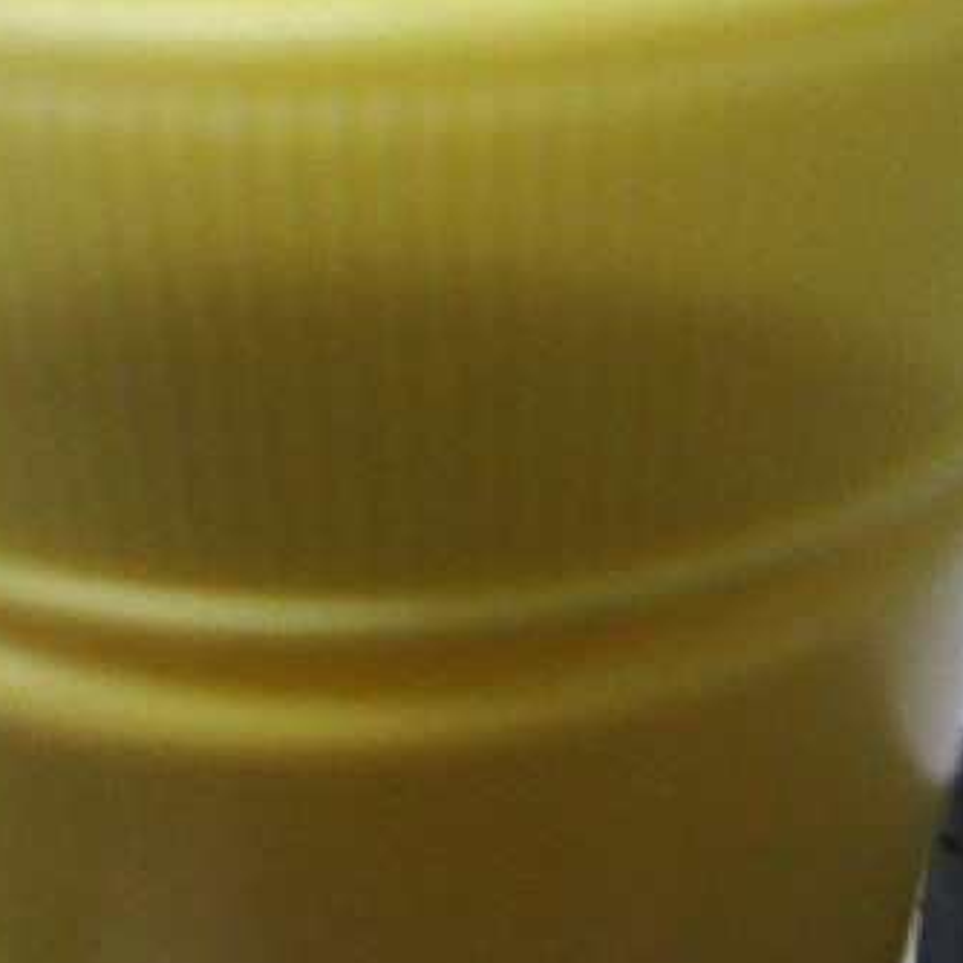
Aligning the claw with the cup in the tool frame takes 0.8 cm left and 3.9 cm up.
The cup lies ahead of the gripper tips, along the gripper axis, by 2.2 cm.
